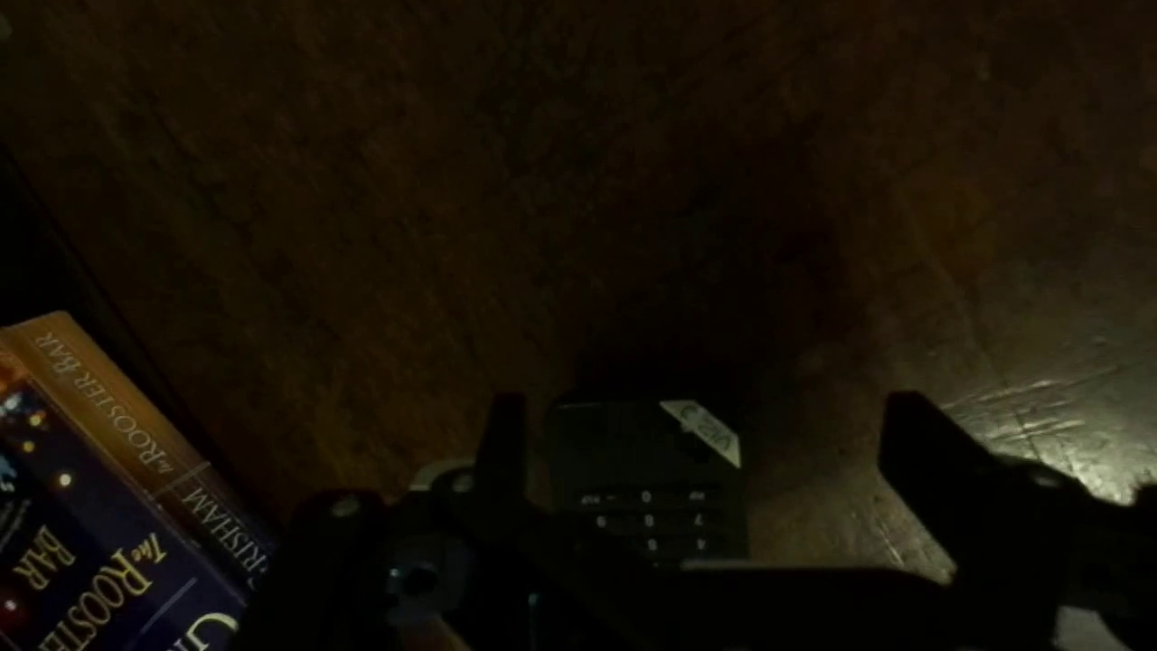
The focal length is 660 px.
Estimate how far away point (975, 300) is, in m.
0.182
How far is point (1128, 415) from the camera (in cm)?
18.0
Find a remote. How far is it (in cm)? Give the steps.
Position in the image: (646, 452)
Edges: (550, 487), (740, 481)
Apparent size = √((740 - 550)² + (487 - 481)²) = 190 px
True size ≈ 5.3 cm
Depth = focal length · true size / apparent size = 660 · 5.3 / 190 = 18.4 cm
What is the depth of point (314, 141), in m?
0.209
